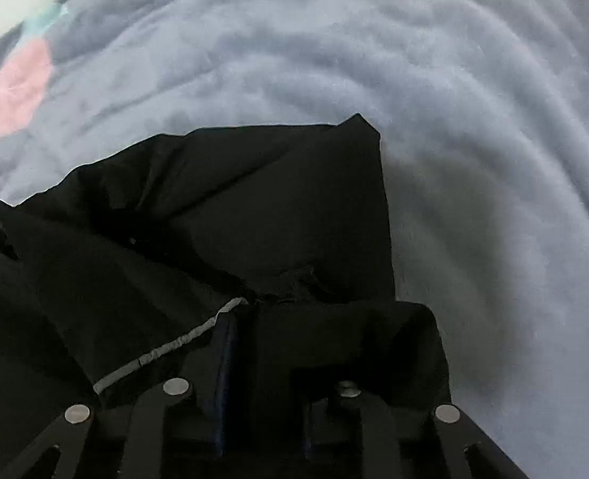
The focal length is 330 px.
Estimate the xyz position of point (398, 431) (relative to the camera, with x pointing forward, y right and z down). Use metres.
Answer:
(0.070, 0.028, 0.048)

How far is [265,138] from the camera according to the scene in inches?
6.82

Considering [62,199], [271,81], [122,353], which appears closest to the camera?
[122,353]

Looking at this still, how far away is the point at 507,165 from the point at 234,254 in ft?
0.520

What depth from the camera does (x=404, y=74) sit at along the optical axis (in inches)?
7.08

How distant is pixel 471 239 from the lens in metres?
0.155

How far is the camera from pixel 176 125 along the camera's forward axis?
0.743 feet

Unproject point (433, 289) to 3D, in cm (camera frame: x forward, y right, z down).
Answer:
(15.5, 7.1, 2.5)

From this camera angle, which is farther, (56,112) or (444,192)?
(56,112)

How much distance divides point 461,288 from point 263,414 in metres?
0.118

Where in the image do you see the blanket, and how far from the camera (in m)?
(503, 152), 0.156 m

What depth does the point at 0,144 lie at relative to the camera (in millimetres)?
307

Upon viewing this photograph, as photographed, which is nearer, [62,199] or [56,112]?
[62,199]

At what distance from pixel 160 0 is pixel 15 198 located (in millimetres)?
278

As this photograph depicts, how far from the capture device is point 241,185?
0.165 meters

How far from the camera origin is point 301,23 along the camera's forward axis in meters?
0.214

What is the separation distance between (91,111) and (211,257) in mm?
230

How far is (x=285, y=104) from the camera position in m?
0.204
